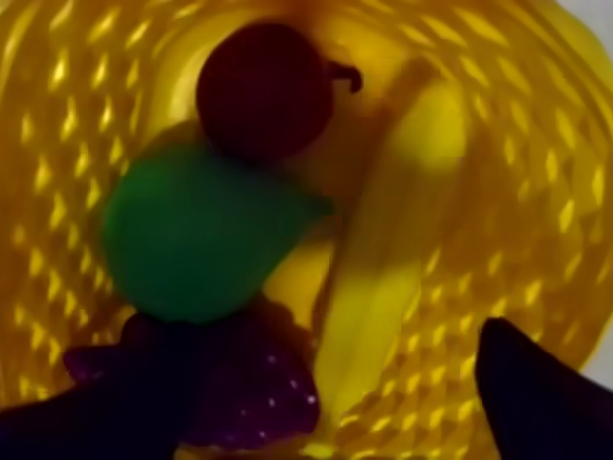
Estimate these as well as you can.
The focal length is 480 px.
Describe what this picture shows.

Toy-like fruit in green, dark red, purple and yellow lies in a yellow basket, with dark gripper fingers at the bottom edge.

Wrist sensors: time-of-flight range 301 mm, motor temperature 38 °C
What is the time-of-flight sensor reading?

301 mm

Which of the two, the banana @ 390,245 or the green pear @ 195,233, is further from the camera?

the banana

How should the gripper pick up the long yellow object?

Close gently across its narrow width near the middle, keeping clear of the basket walls.

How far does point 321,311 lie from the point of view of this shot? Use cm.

approx. 20.1 cm

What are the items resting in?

They are resting in a yellow plastic basket with a patterned, lattice-like wall.

